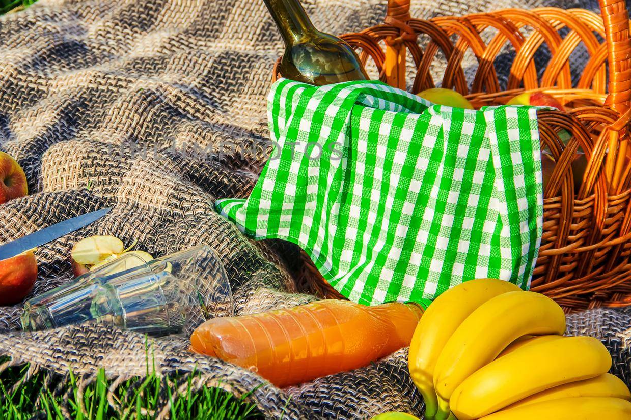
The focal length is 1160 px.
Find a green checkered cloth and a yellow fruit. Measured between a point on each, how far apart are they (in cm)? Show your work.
Green checkered cloth: pixel (396, 189), depth ≈ 105.7 cm
Yellow fruit: pixel (493, 335), depth ≈ 90.2 cm
Offset across the image ≈ 12.1 cm
Depth offset = 105.7 - 90.2 = 15.5 cm
Straight-line distance = sqrt(offset across the image^2 + depth offset^2) = sqrt(12.1^2 + 15.5^2) = 19.7 cm
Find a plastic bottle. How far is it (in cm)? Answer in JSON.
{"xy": [307, 338], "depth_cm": 97.7}
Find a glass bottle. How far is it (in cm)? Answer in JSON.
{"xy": [293, 18], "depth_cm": 121.2}
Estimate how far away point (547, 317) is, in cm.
92.7
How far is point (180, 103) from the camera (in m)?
1.406
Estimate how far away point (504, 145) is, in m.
1.018
